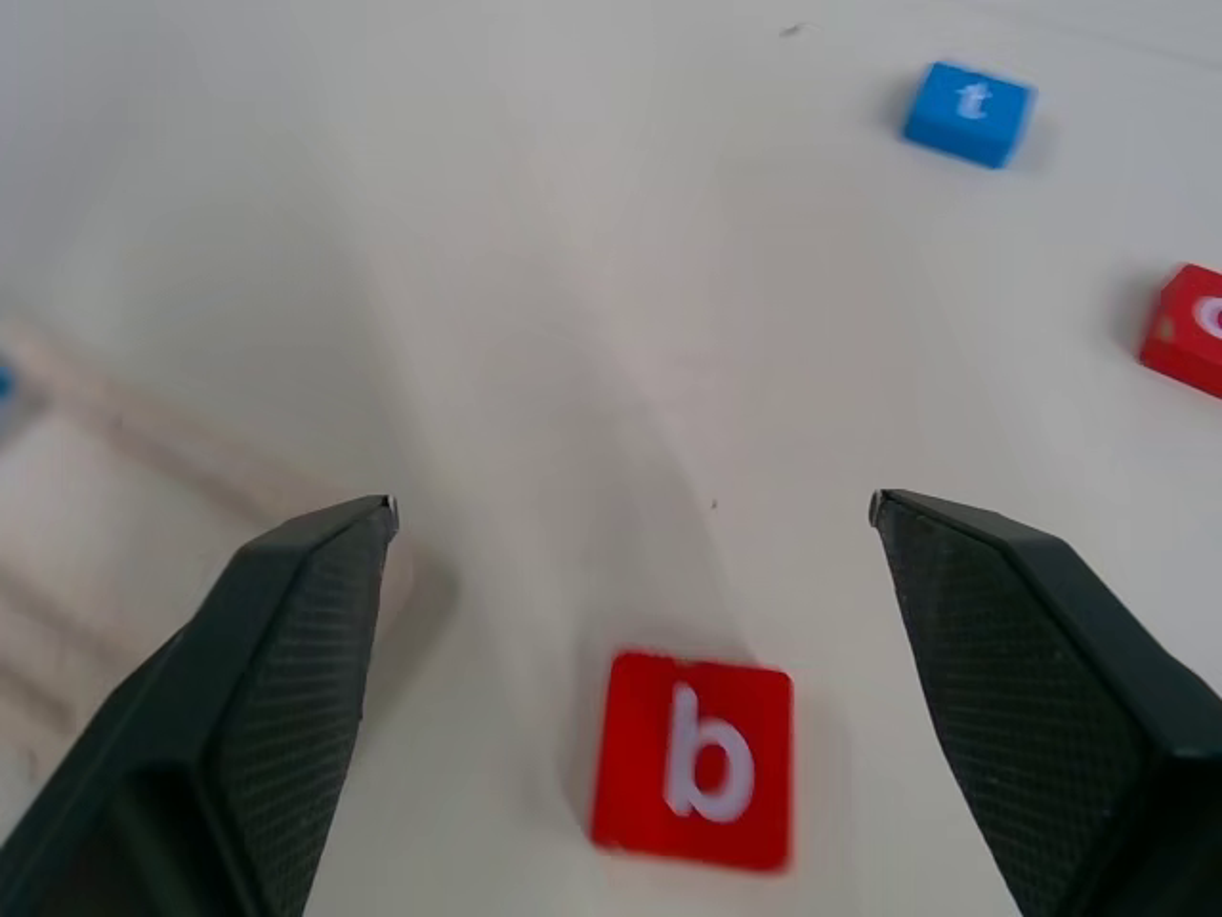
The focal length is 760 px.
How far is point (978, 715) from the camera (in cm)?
7.6
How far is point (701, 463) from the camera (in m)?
0.168
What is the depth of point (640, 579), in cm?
15.2
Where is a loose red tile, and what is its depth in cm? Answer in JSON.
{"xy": [697, 757], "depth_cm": 12.5}
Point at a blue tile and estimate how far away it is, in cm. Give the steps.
Position in the image: (972, 111)
Edges: (913, 95), (1022, 133)
Apparent size = sqrt((1022 - 913)**2 + (133 - 95)**2) = 115 px
Actual size ~ 3.1 cm
Distance = focal length * actual size / apparent size = 760 * 3.1 / 115 = 20.5 cm
